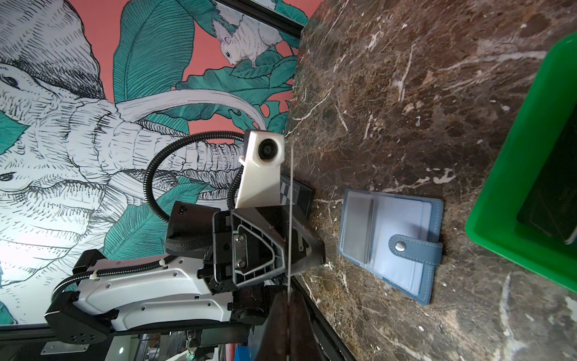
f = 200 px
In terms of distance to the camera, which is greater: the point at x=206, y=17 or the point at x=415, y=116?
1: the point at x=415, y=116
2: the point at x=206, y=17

2

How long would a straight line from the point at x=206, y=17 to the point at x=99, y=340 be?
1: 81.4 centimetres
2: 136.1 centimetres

1

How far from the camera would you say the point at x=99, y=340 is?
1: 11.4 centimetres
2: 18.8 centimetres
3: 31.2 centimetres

3

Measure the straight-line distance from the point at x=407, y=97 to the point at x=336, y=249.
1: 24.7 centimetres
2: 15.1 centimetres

1

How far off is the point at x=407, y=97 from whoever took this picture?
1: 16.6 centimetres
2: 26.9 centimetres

2

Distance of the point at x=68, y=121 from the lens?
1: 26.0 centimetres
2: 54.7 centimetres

2

